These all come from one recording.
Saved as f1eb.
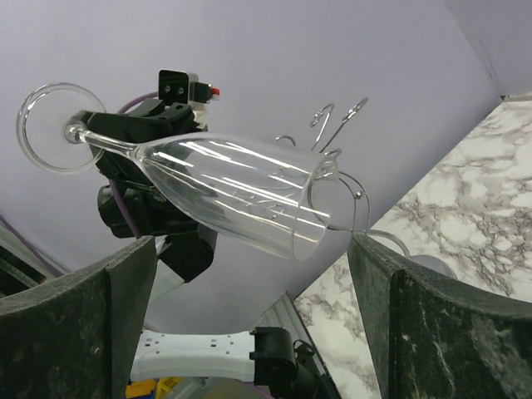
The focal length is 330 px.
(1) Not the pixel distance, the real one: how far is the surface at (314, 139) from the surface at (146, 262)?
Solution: 66.4 cm
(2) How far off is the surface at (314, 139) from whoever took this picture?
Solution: 75.9 cm
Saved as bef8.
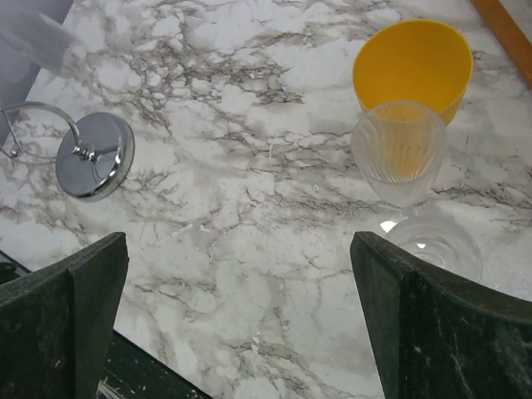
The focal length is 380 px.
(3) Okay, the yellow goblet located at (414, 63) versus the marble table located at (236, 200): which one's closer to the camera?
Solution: the yellow goblet
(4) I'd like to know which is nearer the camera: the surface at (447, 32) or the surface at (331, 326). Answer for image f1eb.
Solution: the surface at (331, 326)
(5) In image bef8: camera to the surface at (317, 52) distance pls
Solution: 49.3 cm
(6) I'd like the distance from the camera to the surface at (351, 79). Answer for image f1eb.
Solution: 74.3 cm
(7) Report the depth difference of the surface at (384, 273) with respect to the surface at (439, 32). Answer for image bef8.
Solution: -16.2 cm
